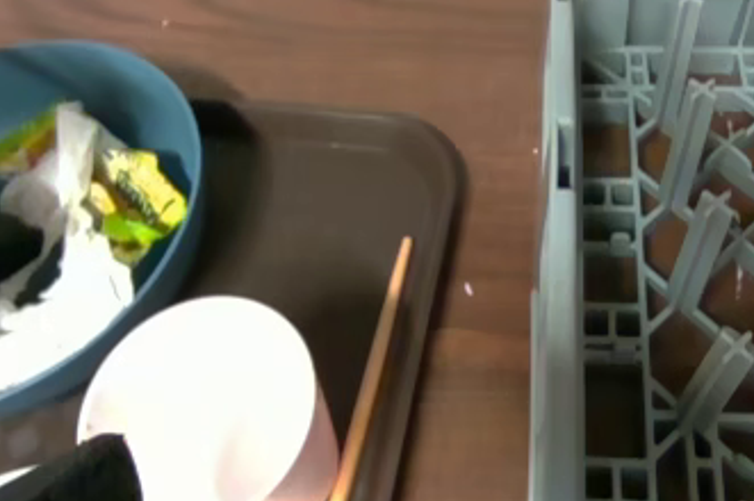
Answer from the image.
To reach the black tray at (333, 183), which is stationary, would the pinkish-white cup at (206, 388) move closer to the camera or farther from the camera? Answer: farther
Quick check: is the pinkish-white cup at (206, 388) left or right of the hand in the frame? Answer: left
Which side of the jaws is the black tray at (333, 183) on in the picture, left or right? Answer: left
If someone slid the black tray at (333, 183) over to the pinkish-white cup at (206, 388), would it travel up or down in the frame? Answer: down
